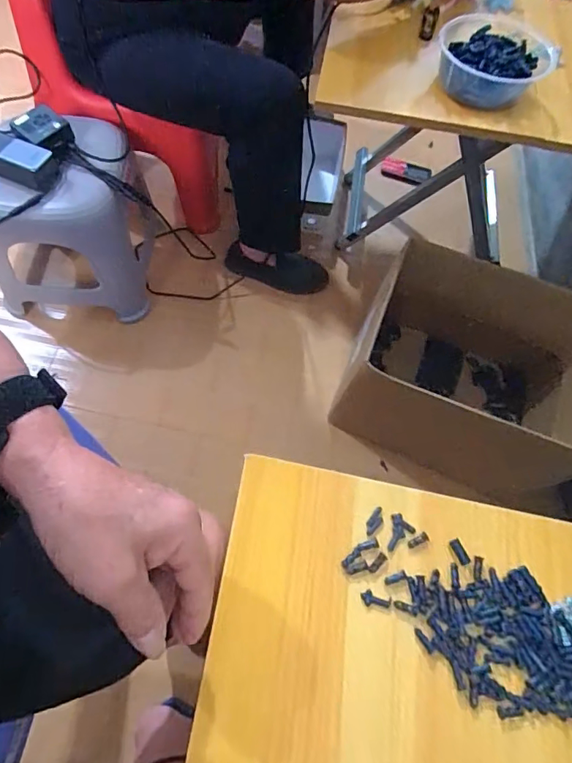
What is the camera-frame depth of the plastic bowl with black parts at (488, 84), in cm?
65.2
